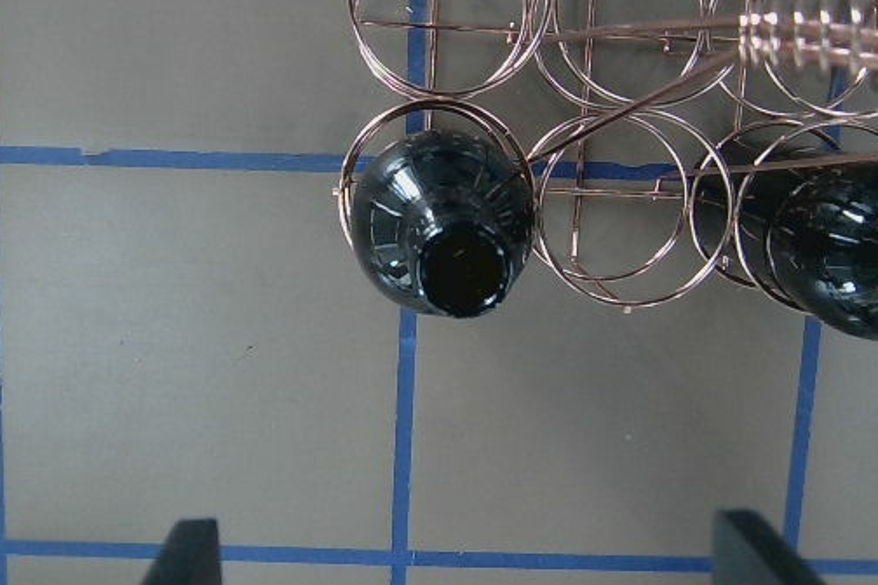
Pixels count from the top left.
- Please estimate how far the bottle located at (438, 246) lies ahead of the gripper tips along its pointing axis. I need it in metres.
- about 0.053 m
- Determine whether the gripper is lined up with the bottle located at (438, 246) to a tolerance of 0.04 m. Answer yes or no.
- no
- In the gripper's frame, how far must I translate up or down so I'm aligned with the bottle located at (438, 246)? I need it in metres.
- up 0.051 m
